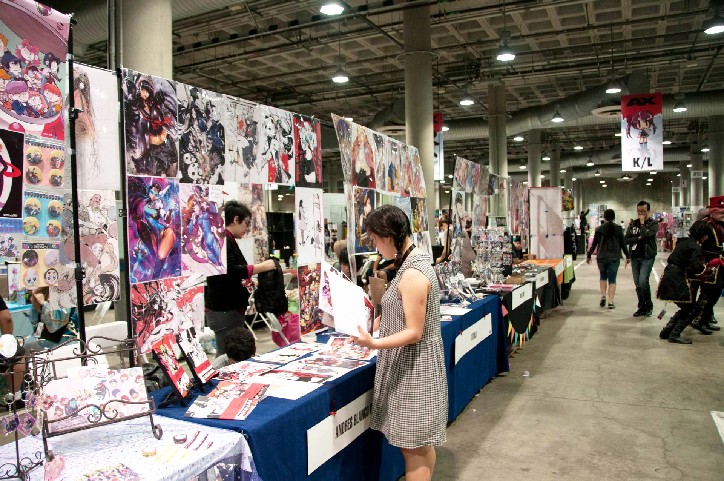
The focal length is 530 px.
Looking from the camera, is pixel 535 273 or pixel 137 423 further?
pixel 535 273

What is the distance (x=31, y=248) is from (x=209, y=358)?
4.17m

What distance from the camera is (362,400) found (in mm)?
2426

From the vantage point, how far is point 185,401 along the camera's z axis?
6.46 feet

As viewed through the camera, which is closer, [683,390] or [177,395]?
[177,395]

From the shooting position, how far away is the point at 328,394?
2133mm

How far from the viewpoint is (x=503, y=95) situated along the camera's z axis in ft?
45.6

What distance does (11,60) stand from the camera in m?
1.77

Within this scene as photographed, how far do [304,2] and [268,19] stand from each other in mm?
1345

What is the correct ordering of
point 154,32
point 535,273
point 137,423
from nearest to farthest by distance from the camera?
point 137,423
point 154,32
point 535,273

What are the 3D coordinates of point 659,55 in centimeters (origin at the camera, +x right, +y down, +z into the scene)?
(685, -426, 1210)

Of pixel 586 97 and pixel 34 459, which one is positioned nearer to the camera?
pixel 34 459

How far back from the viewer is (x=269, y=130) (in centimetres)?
302

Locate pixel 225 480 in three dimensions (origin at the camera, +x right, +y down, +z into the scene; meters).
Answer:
(-0.41, 0.73, 1.59)

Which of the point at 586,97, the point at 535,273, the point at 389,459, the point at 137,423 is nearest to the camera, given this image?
the point at 137,423

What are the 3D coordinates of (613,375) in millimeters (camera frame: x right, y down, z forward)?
(2397, 1291, 5012)

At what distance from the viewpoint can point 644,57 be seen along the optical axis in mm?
12227

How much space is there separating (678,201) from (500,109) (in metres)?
23.5

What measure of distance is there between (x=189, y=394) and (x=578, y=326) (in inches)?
257

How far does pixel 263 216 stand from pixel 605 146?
1065 inches

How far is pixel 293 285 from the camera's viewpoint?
8344 millimetres

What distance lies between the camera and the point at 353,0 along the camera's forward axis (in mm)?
9383

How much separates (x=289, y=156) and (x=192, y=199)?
849mm
